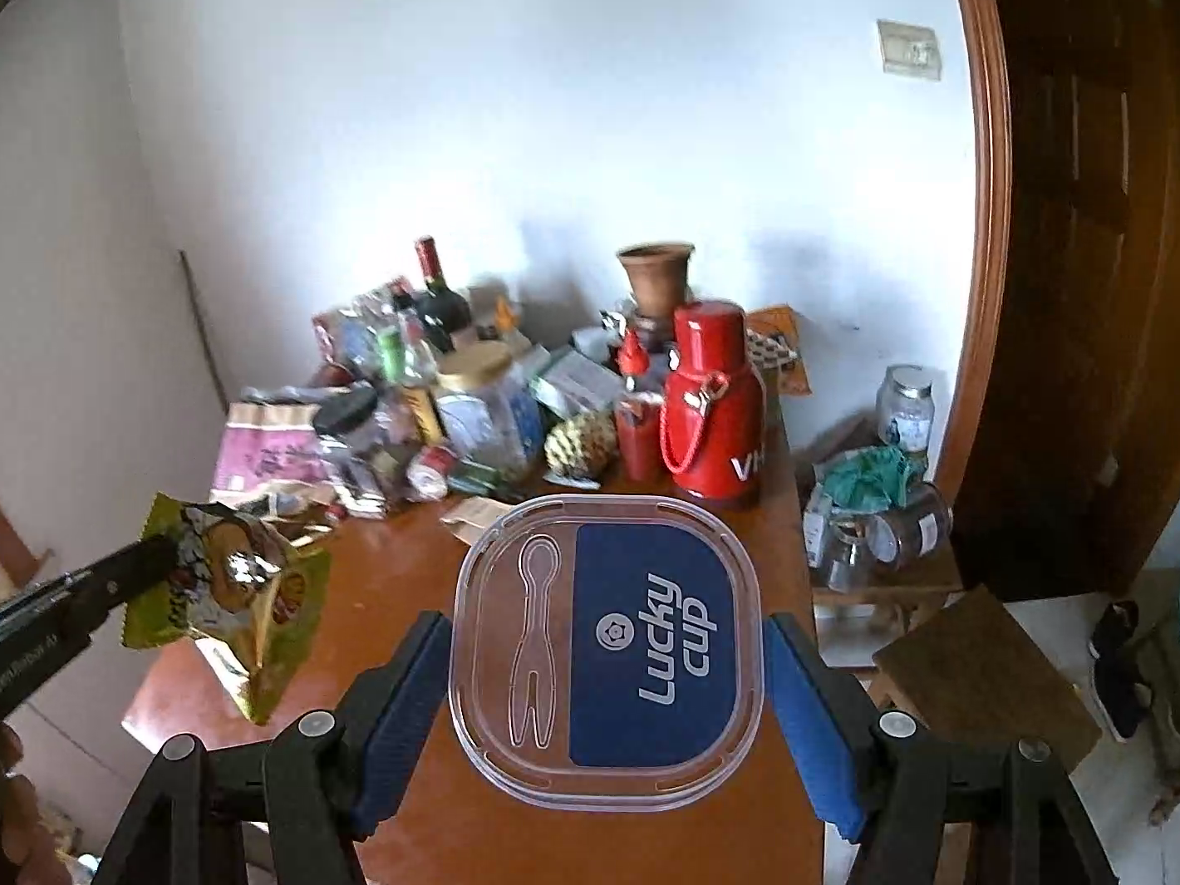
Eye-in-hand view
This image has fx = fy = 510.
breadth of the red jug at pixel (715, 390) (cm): 9.3
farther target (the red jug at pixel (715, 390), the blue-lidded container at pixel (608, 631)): red jug
